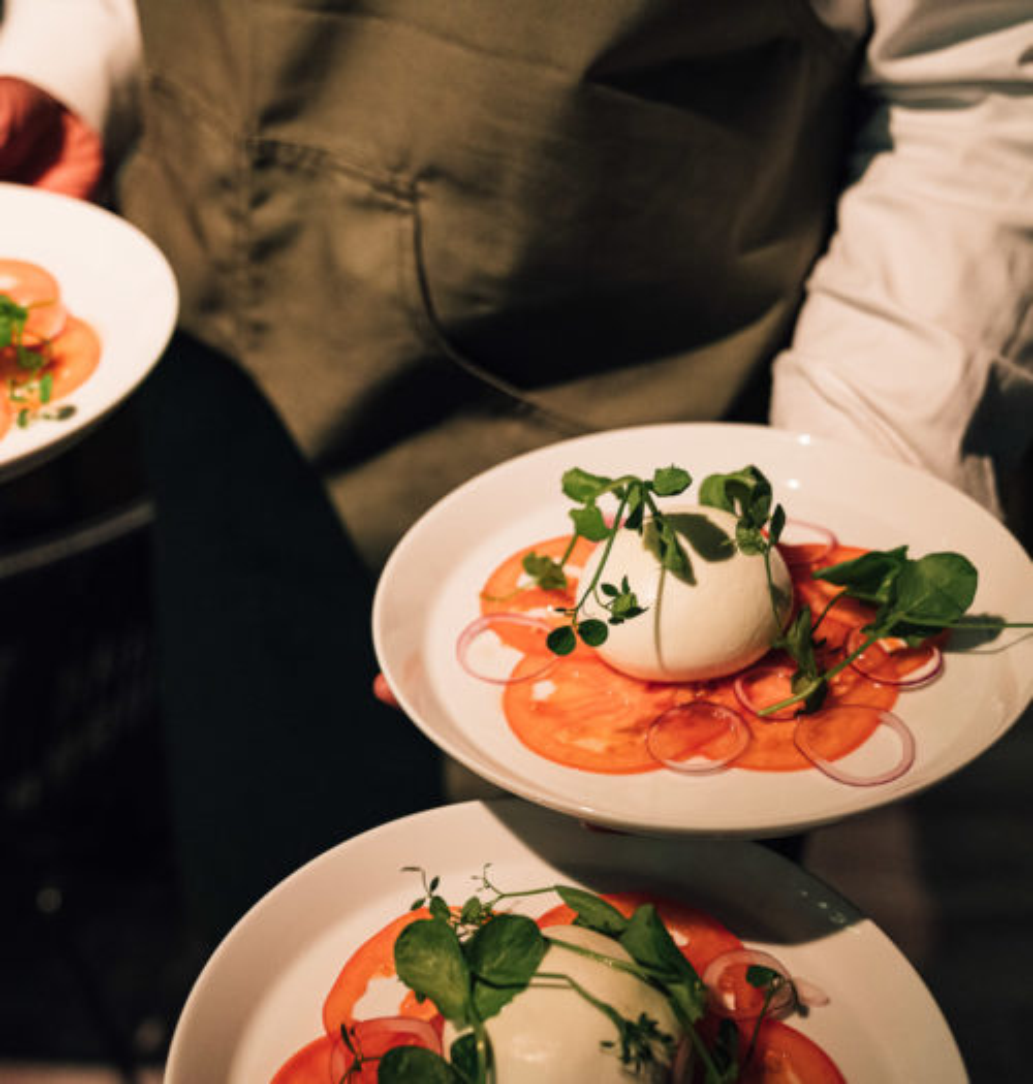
the pea shoot garnish at <606, 533> physical width ... 5 cm
camera-to-sliced tomato arrangement at <424, 1021> distance ... 54 cm
gripper opening for the burrata ball at <691, 608> ... 8 cm
estimated depth of the pea shoot garnish at <606, 533> ... 63 cm
the tomato slice at <587, 713> observed depth ... 61 cm
